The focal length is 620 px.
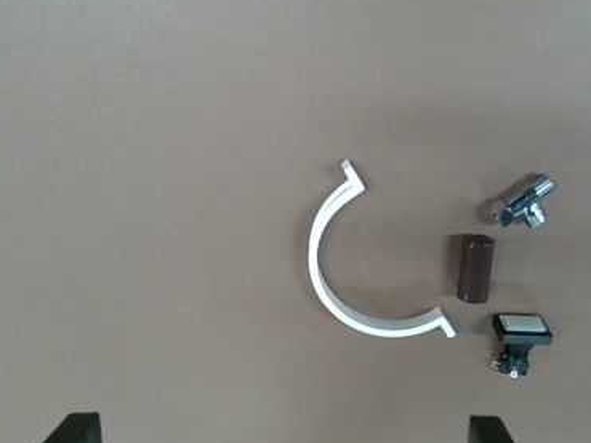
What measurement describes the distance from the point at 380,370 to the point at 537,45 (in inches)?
13.62

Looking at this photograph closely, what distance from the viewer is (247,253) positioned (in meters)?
0.60

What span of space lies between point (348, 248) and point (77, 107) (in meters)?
0.28

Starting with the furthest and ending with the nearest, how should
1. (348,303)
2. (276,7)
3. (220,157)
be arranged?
(348,303), (220,157), (276,7)

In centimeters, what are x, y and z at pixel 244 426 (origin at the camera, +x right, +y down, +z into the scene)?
(-5.3, 21.5, 65.5)

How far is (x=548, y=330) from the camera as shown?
585 mm

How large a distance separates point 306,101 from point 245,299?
20.2 cm

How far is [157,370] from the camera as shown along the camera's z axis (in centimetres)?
63.7

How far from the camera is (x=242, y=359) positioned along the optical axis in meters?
0.63

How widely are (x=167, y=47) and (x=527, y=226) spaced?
0.37m

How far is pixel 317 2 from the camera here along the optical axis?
528mm

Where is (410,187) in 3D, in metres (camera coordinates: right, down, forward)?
(0.108, -0.031, 0.574)

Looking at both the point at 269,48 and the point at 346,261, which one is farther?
the point at 346,261

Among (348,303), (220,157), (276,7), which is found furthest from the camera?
(348,303)

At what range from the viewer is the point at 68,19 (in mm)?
538

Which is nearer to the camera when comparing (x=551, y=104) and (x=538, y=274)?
(x=551, y=104)

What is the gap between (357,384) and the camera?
0.64 m

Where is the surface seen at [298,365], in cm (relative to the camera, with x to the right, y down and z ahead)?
(0.4, 14.6, 63.2)

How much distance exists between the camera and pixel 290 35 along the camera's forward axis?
537 mm

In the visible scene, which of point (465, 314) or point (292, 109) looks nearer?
point (292, 109)

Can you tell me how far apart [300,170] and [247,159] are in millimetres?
49

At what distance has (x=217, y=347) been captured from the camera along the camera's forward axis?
0.63m

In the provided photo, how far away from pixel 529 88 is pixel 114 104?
37.1cm
